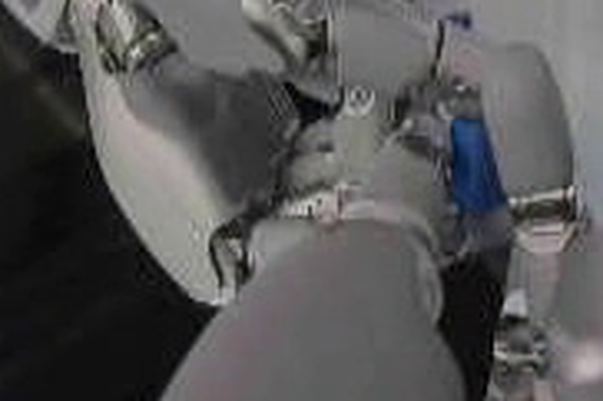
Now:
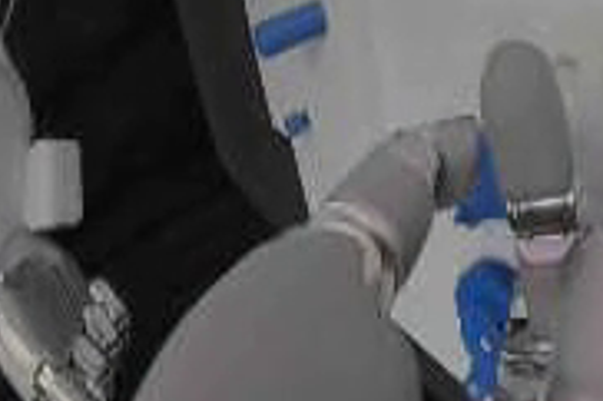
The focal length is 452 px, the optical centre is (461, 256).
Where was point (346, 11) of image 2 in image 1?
out of view
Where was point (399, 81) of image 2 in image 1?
out of view
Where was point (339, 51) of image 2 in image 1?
out of view
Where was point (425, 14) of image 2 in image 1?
out of view
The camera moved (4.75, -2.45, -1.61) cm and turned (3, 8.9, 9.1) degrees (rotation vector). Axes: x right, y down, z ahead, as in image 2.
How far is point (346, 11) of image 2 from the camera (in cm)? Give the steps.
Same point in image 1: out of view, so can't triangulate
Depth ≈ 19.9 cm
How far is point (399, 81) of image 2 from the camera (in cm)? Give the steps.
Same point in image 1: out of view, so can't triangulate
Depth ≈ 21.1 cm
